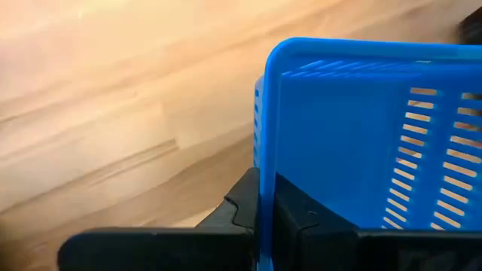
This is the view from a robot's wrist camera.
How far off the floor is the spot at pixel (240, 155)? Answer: 0.0 centimetres
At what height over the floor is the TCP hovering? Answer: 11.8 centimetres
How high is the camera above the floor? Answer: 22.5 centimetres
